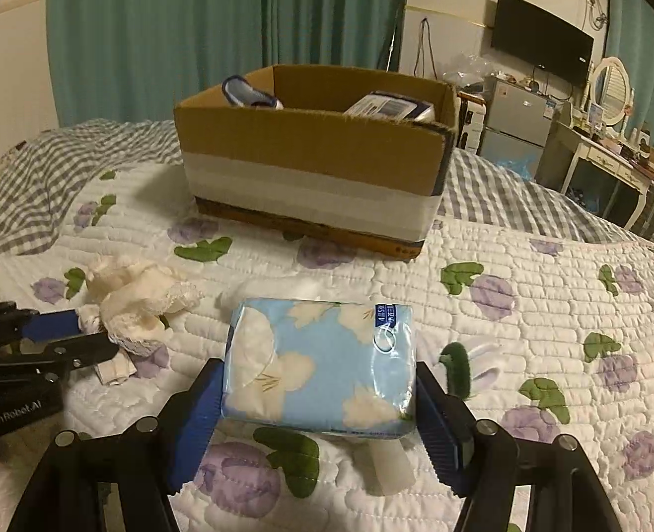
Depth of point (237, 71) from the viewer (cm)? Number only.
147.6

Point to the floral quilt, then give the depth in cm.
(542, 298), 22.1 centimeters

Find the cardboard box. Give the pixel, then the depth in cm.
(318, 154), 19.4 centimeters

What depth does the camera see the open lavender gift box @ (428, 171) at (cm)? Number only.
Open lavender gift box not visible

